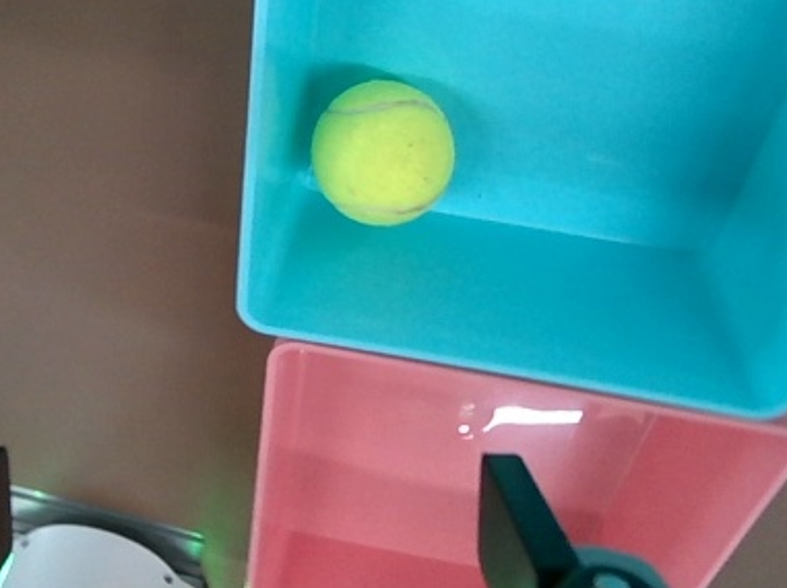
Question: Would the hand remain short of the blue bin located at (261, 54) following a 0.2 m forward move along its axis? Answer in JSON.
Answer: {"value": false}

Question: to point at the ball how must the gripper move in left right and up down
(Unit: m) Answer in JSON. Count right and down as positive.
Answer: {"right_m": 0.046, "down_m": -0.051}

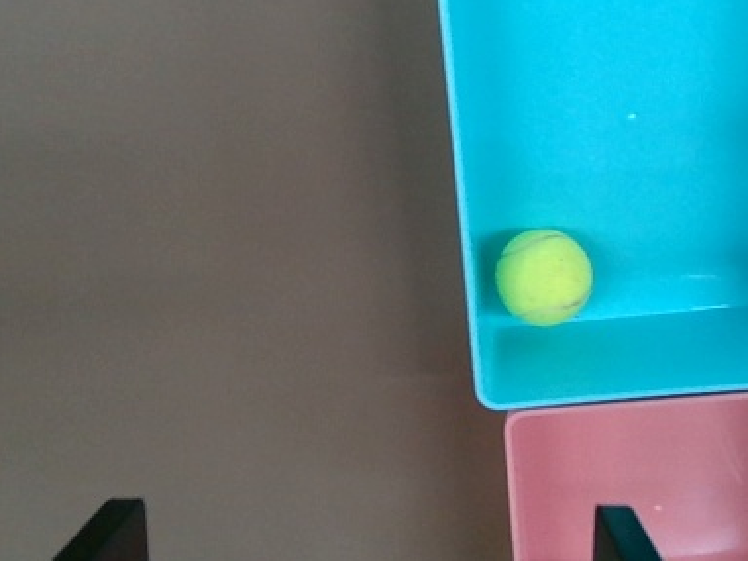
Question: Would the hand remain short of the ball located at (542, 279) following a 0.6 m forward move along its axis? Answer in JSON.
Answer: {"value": false}

